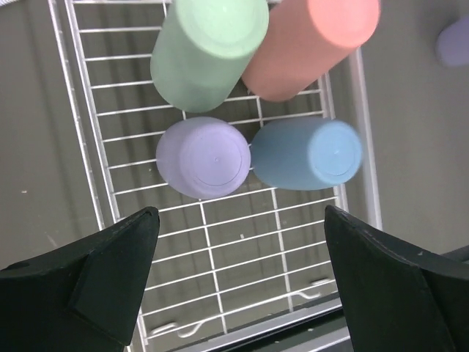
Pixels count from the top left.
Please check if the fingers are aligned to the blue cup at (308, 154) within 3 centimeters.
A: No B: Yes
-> A: No
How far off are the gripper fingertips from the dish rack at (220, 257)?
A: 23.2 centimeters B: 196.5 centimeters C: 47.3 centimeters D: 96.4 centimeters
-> A: 23.2 centimeters
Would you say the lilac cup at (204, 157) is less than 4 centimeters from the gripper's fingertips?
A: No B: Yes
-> A: No
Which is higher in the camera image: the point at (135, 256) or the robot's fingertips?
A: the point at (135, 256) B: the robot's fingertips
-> B: the robot's fingertips
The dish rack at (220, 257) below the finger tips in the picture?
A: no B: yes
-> B: yes
